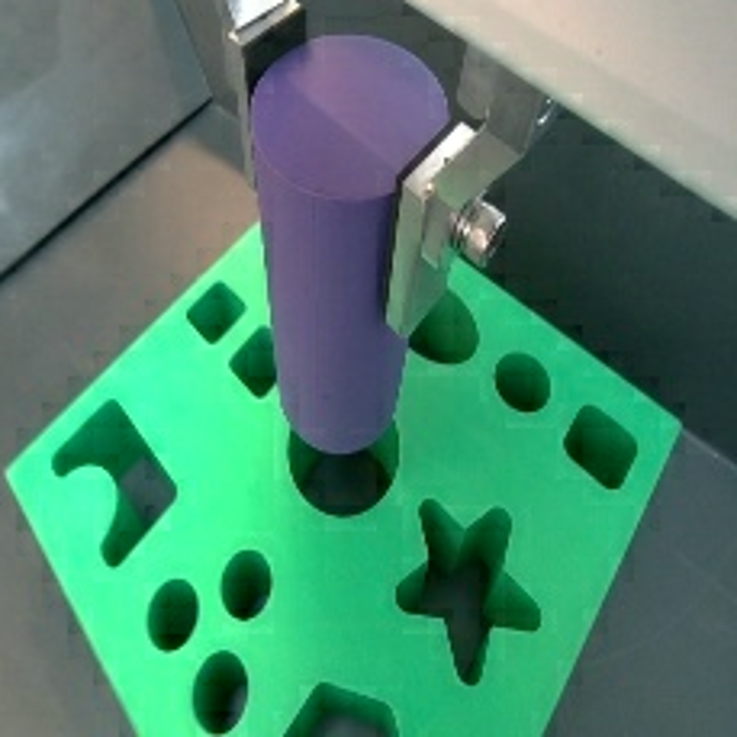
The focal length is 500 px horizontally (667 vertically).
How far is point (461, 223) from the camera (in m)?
0.109
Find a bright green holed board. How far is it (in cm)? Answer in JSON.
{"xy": [207, 558], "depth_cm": 21.8}
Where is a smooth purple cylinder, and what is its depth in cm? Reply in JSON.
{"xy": [339, 120], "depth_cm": 12.6}
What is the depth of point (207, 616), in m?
0.207
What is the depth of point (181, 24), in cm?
45.3
